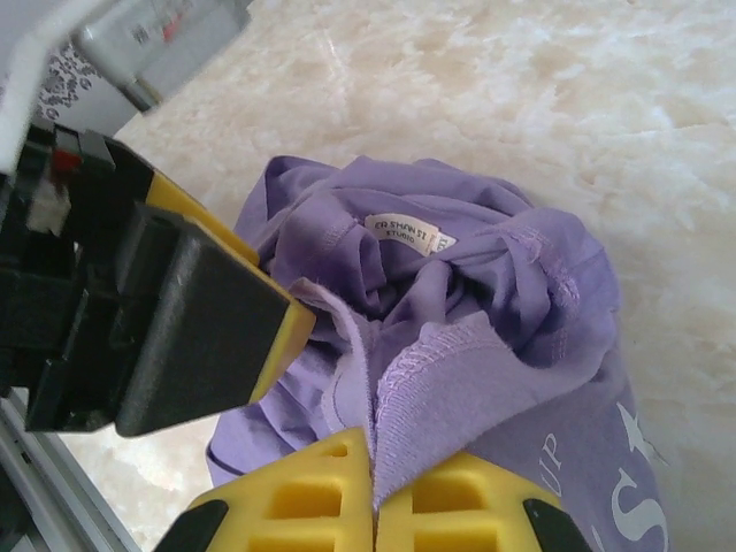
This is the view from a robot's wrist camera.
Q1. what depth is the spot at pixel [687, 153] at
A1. 30.8 cm

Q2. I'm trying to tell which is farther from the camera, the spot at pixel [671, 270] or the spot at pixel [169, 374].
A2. the spot at pixel [671, 270]

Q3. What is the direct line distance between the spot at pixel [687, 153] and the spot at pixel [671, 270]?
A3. 9.7 cm

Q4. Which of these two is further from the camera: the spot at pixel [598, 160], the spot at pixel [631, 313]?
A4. the spot at pixel [598, 160]

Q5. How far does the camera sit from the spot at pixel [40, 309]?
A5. 10.4 cm

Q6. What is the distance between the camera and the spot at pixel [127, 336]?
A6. 11.4 cm

